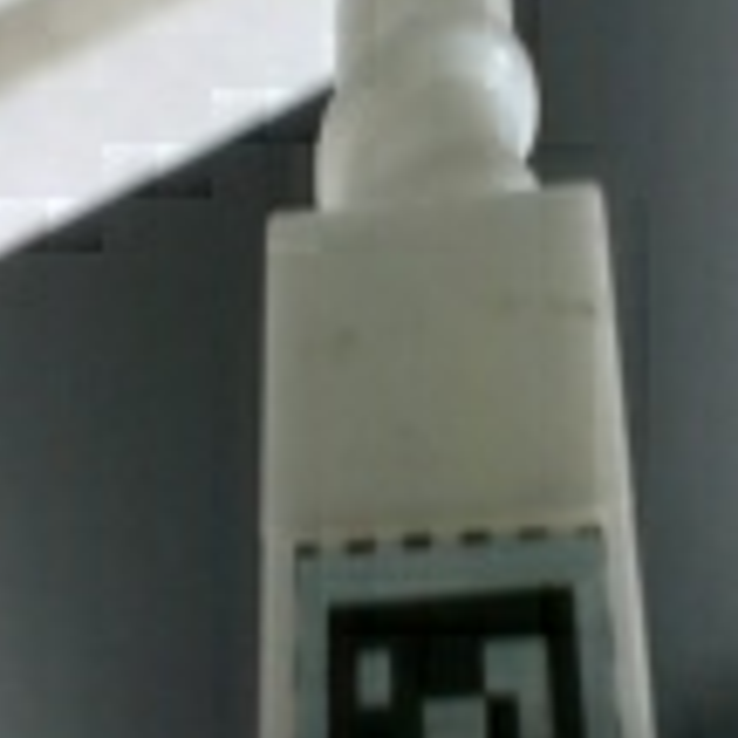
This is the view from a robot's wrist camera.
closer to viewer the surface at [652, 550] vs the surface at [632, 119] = The surface at [632, 119]
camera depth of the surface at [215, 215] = 0.242m
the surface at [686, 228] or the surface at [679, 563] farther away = The surface at [679, 563]
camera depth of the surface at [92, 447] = 0.269m
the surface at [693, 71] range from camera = 0.250m
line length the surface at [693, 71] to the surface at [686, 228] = 0.032m
